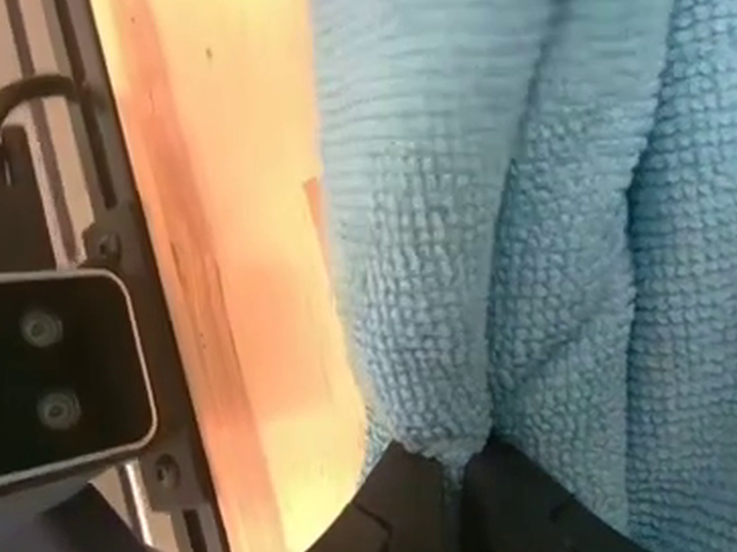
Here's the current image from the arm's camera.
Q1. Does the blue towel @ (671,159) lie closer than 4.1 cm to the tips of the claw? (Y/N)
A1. N.

